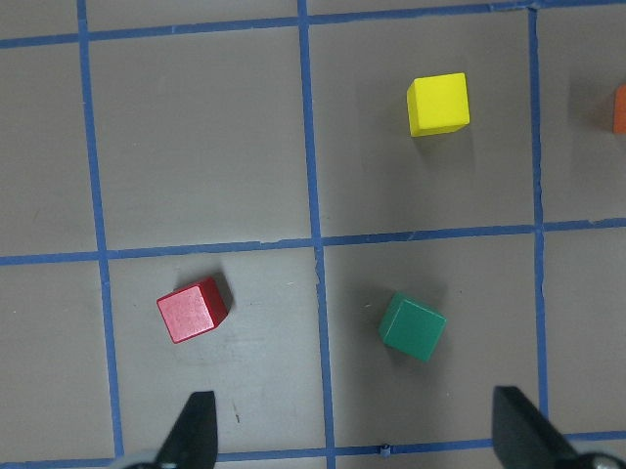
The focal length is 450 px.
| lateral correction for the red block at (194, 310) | Left |
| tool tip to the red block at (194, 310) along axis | 29.2 cm |
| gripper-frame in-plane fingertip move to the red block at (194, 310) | 13.5 cm to the left; 4.8 cm down |
